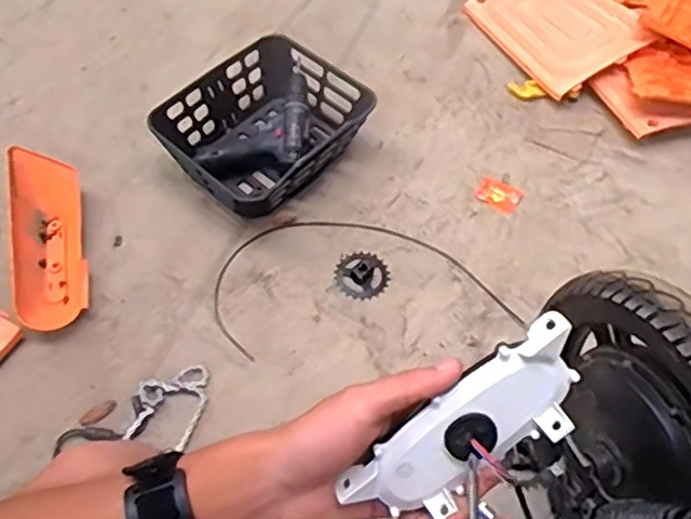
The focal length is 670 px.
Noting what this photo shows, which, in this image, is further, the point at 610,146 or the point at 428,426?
the point at 610,146

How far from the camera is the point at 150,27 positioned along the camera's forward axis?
1.36 meters

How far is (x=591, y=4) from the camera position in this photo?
1.38m

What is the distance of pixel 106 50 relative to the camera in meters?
1.32

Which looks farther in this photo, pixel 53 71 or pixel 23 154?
pixel 53 71

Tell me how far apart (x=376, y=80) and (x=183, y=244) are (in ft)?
1.70

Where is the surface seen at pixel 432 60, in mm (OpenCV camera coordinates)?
(175, -403, 1359)

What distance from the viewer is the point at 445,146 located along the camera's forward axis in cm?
123.7

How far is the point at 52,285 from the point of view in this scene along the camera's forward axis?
40.51 inches

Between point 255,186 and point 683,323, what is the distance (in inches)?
29.03

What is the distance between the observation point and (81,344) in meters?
1.00

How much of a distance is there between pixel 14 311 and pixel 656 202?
1.07 meters

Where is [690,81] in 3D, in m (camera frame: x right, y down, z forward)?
(0.632, -0.326, 1.252)

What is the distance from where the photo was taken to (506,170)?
1210mm

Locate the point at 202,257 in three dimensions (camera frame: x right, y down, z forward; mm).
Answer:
(-232, -3, 1073)

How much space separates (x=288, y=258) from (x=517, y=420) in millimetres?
739

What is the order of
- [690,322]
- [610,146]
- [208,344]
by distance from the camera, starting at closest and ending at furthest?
1. [690,322]
2. [208,344]
3. [610,146]

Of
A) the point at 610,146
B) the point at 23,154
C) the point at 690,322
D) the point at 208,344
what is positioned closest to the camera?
the point at 690,322

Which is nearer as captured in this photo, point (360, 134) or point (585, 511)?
point (585, 511)

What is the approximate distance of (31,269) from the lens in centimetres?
104.7

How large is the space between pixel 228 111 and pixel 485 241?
0.51m

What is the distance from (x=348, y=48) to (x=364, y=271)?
543 mm

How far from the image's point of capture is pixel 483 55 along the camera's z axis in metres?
1.37
